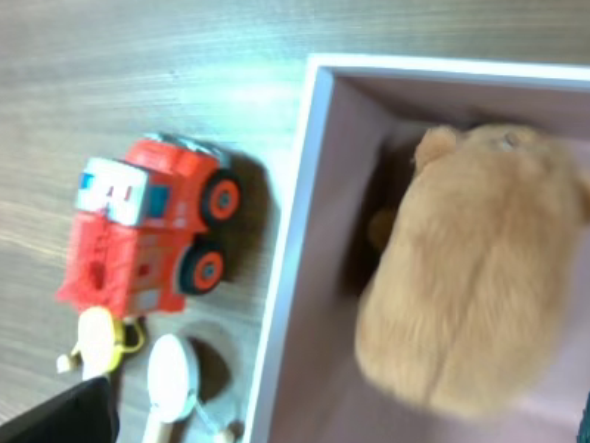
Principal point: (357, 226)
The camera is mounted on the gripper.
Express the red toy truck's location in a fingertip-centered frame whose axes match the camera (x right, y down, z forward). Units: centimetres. -10.2, -4.9, 15.0
